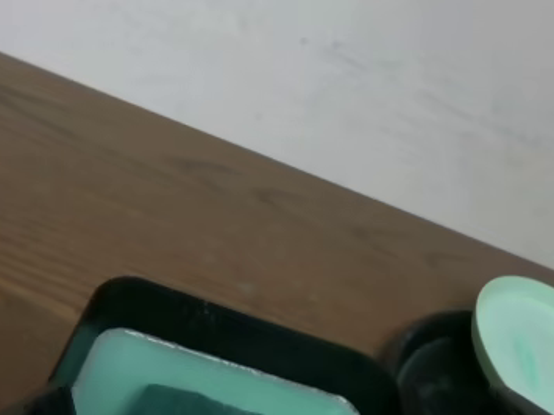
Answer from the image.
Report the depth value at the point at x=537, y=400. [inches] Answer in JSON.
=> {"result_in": 15.5}
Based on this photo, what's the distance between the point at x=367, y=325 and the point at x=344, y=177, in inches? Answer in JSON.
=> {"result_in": 10.0}
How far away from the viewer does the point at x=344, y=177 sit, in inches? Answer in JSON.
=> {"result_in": 24.7}
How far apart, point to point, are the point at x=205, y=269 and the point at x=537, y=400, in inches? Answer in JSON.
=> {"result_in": 11.2}
